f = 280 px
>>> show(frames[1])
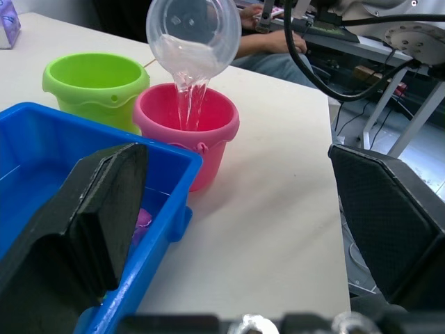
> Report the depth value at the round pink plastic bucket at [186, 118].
The camera is 30.4 cm from the round pink plastic bucket at [186, 118].
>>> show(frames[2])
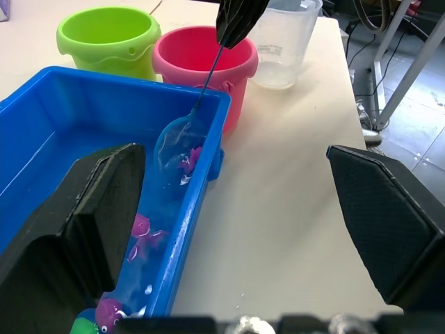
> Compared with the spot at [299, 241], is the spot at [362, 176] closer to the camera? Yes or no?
Yes
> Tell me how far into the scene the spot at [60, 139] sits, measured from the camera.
I'd estimate 29.8 cm.
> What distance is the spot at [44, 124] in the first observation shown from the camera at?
About 27.8 cm.
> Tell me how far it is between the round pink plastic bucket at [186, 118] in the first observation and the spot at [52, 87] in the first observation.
The distance is about 14.2 cm.
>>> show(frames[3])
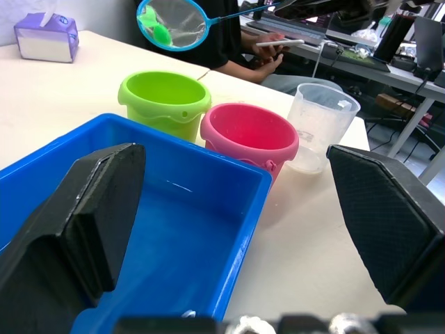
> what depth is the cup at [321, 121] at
39.7 cm.
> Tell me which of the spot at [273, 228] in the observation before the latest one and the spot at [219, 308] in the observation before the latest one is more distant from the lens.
The spot at [273, 228] in the observation before the latest one, I'd say.
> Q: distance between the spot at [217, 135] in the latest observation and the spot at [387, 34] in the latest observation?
109.1 cm or so.
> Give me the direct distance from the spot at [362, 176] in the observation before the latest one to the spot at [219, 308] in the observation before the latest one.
17.2 cm or so.
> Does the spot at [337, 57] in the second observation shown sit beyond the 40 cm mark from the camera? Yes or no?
Yes
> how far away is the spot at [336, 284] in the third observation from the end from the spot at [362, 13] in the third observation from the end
That's roughly 28.1 cm.
